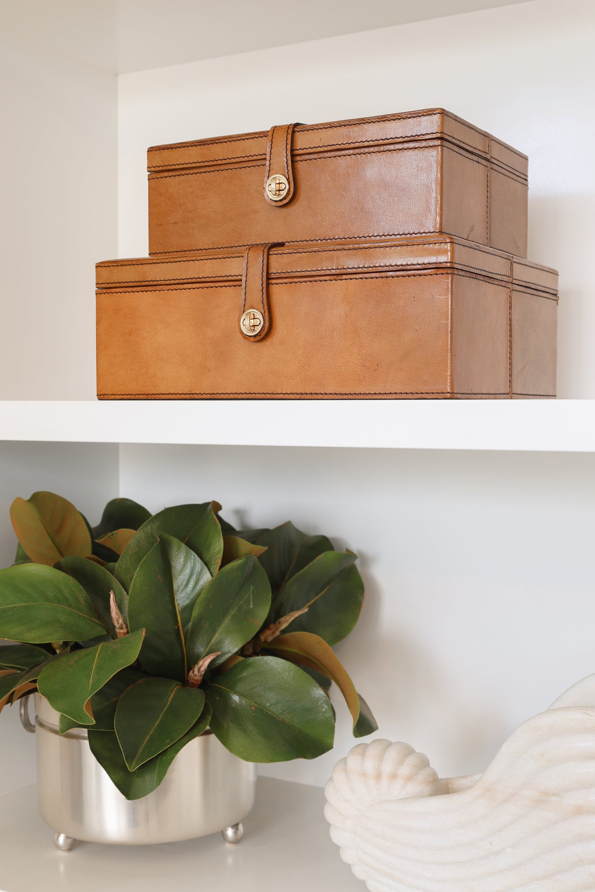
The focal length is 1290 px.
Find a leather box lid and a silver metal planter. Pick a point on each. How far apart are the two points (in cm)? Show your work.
Leather box lid: at (332, 264), depth ≈ 98.0 cm
Silver metal planter: at (151, 817), depth ≈ 104.4 cm
Gap across the image ≈ 46.3 cm
Depth gap = 104.4 − 98.0 = 6.4 cm
Total distance = √(gap across the image² + depth gap²) = √(46.3² + 6.4²) = 46.7 cm
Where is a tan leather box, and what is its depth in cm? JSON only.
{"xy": [329, 325], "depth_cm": 98.5}
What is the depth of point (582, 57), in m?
1.116
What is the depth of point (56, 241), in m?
1.261
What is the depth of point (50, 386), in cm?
126.5
